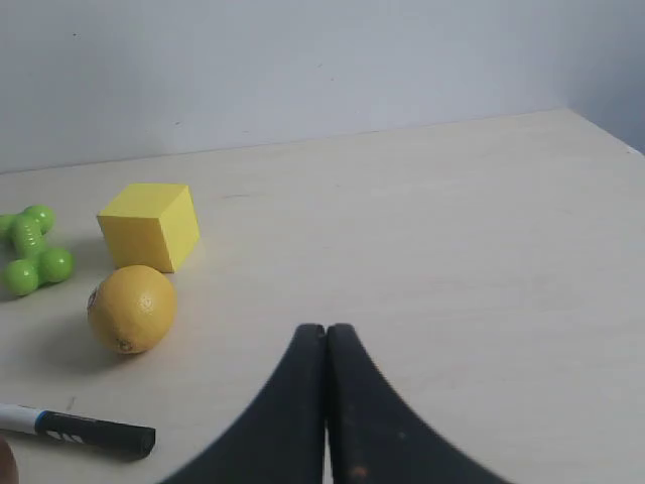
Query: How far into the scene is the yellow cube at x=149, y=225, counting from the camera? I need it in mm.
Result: about 424 millimetres
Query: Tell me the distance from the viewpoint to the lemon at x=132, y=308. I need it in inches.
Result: about 13.3 inches
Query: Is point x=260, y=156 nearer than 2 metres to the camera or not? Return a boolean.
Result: true
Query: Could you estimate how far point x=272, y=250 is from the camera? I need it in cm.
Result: about 46.5 centimetres
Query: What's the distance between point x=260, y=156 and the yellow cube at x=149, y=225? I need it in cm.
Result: about 24.6 centimetres
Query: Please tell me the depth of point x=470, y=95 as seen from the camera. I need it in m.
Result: about 0.671 metres
